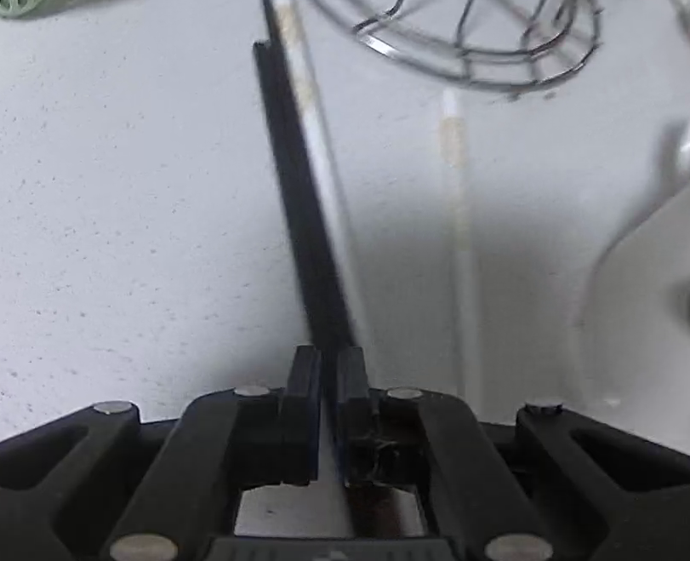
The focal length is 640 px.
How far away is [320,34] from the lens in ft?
0.815

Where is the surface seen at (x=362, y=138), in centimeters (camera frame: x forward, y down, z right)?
(23.2, -5.2, 0.6)

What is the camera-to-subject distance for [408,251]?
0.715 feet

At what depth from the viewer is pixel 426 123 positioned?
0.795 feet

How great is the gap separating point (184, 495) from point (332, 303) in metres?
0.132

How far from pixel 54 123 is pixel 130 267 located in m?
0.064

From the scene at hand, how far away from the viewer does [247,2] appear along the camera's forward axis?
0.812 ft

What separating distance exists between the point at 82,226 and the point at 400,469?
0.137 meters

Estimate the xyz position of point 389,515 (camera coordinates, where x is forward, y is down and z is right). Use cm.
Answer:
(17.8, 6.9, 1.3)

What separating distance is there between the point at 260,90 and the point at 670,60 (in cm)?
23.1

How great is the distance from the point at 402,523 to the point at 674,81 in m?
0.267

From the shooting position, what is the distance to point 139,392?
0.178m

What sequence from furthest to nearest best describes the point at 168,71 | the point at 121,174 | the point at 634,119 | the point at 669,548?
the point at 634,119
the point at 168,71
the point at 121,174
the point at 669,548

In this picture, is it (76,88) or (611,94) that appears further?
(611,94)

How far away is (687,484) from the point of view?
7.5 centimetres

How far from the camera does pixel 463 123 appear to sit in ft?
0.812

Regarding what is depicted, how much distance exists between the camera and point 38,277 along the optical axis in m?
0.183

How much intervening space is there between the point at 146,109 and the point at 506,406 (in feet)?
0.530

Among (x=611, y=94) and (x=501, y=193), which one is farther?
(x=611, y=94)

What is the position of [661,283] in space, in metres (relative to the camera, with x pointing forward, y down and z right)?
(0.173, 0.003, 0.093)

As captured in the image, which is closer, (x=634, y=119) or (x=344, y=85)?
(x=344, y=85)

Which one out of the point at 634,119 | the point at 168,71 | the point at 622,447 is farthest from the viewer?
the point at 634,119

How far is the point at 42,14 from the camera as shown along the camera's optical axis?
221 mm
